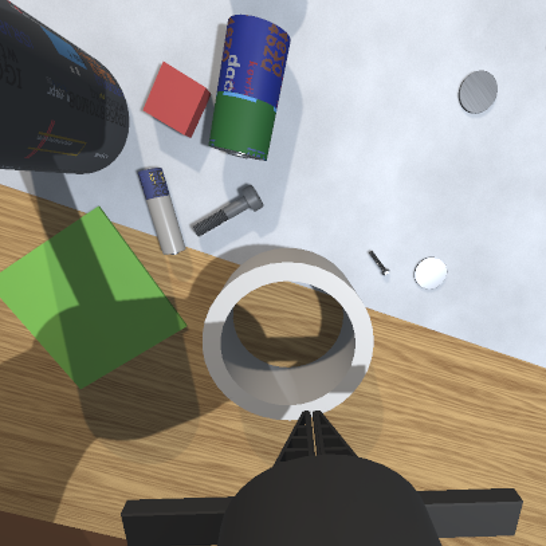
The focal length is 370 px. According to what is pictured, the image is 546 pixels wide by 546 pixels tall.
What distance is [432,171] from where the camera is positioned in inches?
8.86

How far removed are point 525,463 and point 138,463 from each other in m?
0.305

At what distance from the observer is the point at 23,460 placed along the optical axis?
0.285 metres

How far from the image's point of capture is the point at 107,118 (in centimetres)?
19.9

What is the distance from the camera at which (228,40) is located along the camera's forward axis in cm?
19.1

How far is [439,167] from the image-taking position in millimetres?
224

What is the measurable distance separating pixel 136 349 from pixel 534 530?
358 mm

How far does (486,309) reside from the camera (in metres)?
0.242

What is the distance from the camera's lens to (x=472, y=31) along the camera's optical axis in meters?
0.208

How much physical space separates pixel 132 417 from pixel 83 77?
0.721 feet

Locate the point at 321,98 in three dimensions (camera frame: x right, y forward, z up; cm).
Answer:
(2.9, 21.9, 10.0)

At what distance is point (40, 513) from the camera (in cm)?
29.6

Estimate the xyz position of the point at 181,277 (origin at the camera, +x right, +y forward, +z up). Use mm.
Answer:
(-60, 247, -4)
